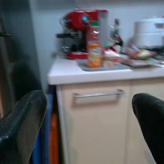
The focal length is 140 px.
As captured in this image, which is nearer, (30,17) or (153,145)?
(153,145)

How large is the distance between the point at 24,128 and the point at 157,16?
1270 mm

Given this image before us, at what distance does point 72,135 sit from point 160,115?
24.56 inches

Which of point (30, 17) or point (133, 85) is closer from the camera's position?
point (133, 85)

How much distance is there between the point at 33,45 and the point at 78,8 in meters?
0.393

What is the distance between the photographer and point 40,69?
1.019 meters

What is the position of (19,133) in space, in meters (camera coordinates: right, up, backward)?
(-0.028, -0.023, -0.061)

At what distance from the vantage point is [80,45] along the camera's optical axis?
872mm

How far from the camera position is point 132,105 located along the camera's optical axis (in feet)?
0.342

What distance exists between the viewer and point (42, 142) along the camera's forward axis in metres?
0.526

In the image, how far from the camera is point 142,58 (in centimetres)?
56.8

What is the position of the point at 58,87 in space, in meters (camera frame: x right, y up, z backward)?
(-0.091, -0.021, -0.547)

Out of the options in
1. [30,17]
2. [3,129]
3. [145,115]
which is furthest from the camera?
[30,17]

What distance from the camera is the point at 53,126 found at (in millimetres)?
559

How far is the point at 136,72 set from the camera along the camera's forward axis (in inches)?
22.36

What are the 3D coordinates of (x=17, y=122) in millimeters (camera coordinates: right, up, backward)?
(-29, -18, -62)

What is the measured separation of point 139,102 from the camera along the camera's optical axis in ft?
0.308

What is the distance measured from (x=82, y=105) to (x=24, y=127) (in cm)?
53.3

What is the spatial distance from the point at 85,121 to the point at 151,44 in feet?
2.112

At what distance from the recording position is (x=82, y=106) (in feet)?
1.951

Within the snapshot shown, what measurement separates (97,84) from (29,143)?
0.499m

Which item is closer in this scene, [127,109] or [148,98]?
[148,98]

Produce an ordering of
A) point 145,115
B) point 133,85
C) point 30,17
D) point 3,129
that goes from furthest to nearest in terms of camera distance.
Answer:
point 30,17 → point 133,85 → point 145,115 → point 3,129
